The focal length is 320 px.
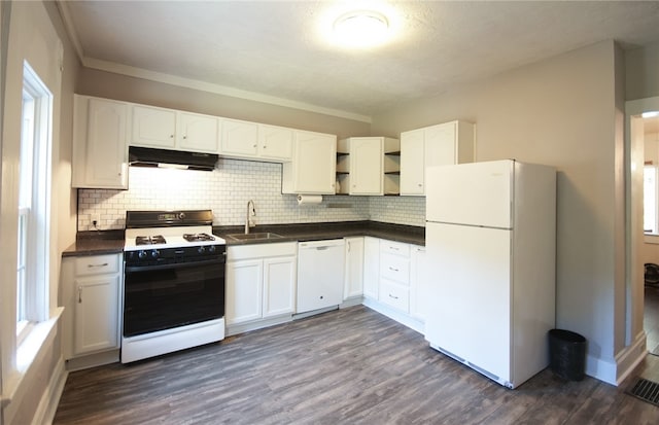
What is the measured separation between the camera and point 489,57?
273cm

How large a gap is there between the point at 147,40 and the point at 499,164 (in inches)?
114

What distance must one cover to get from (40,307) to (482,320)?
2.95 m

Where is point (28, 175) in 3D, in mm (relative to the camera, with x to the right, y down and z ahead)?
(-1705, -210, 1796)

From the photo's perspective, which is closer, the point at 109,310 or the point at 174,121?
the point at 109,310

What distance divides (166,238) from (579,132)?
376cm

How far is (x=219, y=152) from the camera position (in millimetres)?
3268

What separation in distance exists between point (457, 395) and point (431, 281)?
91 cm

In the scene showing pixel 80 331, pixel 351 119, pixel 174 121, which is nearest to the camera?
pixel 80 331

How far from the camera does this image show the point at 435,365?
2.64 metres

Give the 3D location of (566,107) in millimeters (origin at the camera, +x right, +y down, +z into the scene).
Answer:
(1976, -874, 2641)

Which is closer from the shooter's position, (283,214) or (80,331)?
(80,331)

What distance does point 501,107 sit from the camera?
122 inches

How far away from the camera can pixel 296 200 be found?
4133mm

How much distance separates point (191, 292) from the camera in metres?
2.79

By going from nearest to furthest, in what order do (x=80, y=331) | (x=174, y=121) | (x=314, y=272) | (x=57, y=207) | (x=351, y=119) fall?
(x=57, y=207), (x=80, y=331), (x=174, y=121), (x=314, y=272), (x=351, y=119)

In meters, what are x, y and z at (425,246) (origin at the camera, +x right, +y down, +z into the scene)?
(0.91, 0.32, 2.99)

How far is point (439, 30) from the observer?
2289 millimetres

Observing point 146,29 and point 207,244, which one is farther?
point 207,244

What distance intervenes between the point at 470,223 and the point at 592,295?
3.69 feet

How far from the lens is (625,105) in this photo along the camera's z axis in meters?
2.53

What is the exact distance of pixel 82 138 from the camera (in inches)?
105

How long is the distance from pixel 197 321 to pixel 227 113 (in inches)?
87.5
